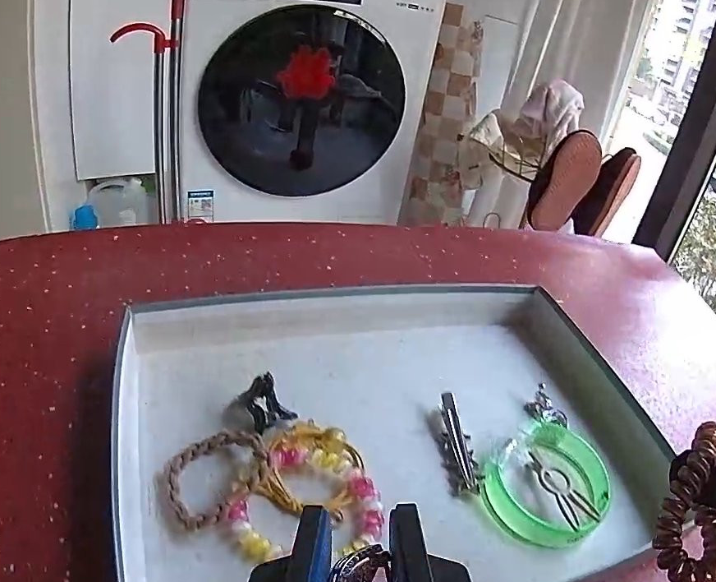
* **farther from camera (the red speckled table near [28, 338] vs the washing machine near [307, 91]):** The washing machine
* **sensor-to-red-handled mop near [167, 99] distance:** 91.4 cm
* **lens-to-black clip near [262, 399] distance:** 26.5 cm
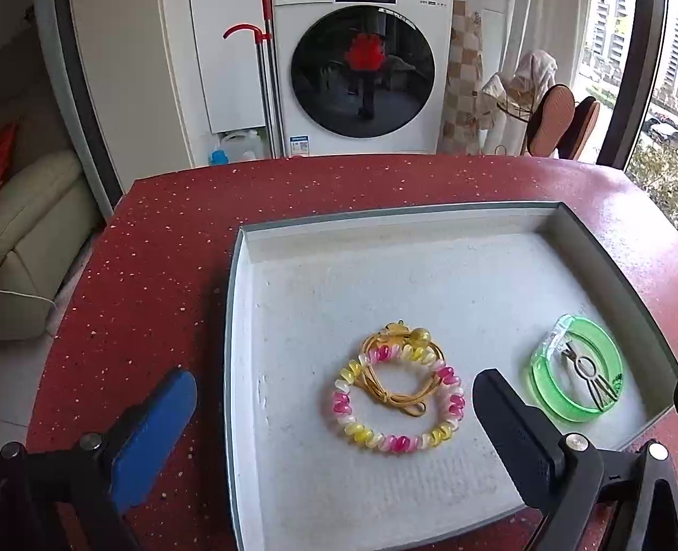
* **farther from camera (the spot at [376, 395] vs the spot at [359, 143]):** The spot at [359, 143]
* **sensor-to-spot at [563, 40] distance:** 70.9 cm
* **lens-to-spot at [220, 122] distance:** 107.9 cm
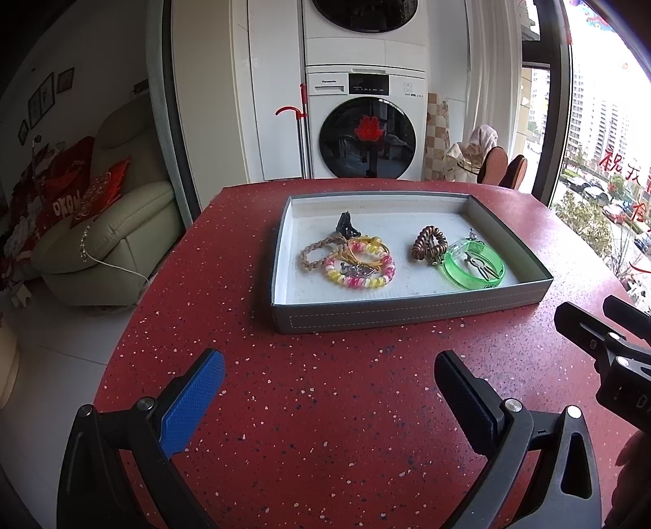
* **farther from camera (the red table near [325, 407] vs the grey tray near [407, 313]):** The grey tray
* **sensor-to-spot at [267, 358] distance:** 19.3 cm
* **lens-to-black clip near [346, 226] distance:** 29.7 cm
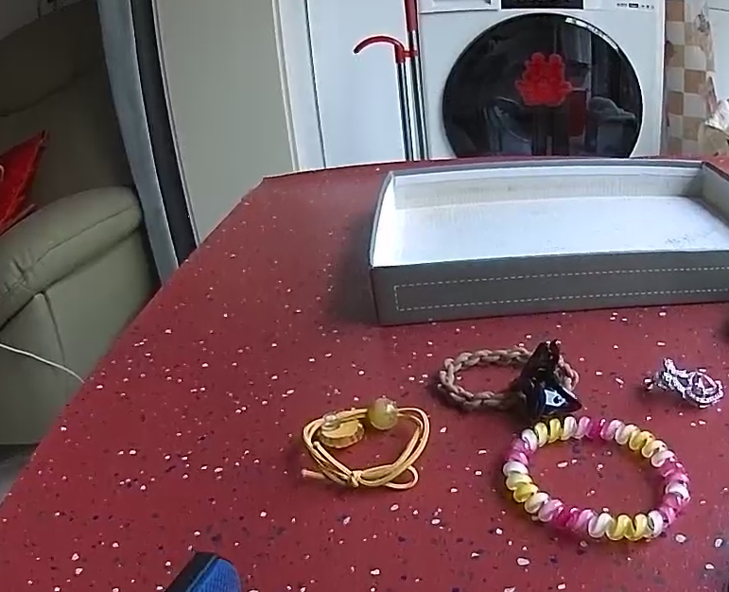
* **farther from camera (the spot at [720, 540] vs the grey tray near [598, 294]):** The grey tray near [598, 294]
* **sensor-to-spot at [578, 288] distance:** 31.3 cm
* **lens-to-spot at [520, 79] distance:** 133.3 cm
